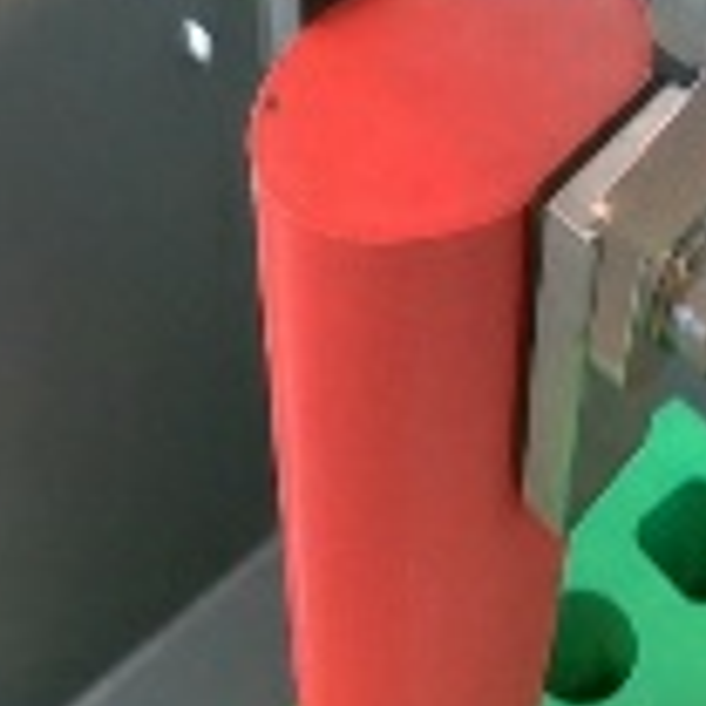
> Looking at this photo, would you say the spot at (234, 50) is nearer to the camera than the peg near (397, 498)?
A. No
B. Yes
A.
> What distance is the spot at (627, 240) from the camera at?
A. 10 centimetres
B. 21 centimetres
A.
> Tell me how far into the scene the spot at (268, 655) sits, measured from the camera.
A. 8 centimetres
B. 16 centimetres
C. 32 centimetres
C.
